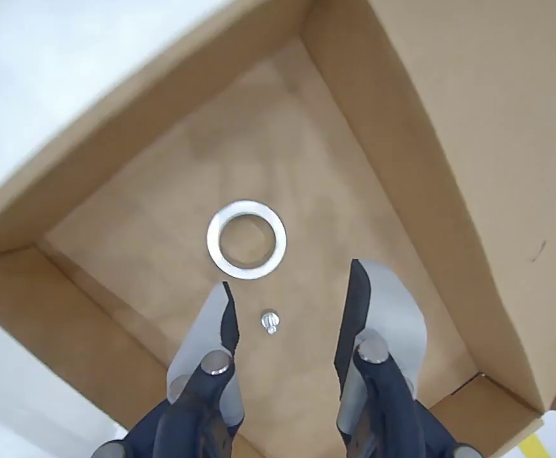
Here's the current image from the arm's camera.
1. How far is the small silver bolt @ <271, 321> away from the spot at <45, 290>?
The small silver bolt @ <271, 321> and the spot at <45, 290> sit about 138 mm from each other.
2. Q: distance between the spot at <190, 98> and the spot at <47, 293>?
A straight line from the spot at <190, 98> to the spot at <47, 293> would be 136 mm long.
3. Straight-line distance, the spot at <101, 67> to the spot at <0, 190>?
The vector from the spot at <101, 67> to the spot at <0, 190> has a length of 100 mm.
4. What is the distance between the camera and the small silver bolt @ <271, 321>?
The small silver bolt @ <271, 321> appears at a camera distance of 219 mm.
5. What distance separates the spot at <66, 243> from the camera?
Seen from the camera, the spot at <66, 243> lies at a depth of 197 mm.
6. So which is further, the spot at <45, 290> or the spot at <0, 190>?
Comparing the spot at <45, 290> with the spot at <0, 190>, the object at greater depth is the spot at <45, 290>.
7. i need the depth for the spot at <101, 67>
The z-distance from the camera to the spot at <101, 67> is 191 mm.
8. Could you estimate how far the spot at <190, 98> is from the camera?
The camera is separated from the spot at <190, 98> by 168 mm.
